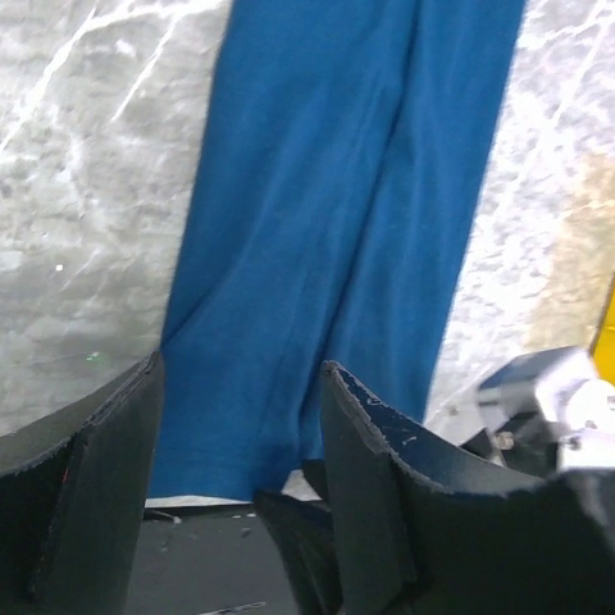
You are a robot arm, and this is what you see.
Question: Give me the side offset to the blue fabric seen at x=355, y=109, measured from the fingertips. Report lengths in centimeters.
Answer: 5.6 centimeters to the right

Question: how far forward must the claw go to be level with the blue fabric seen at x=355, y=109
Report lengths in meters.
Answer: 0.184 meters

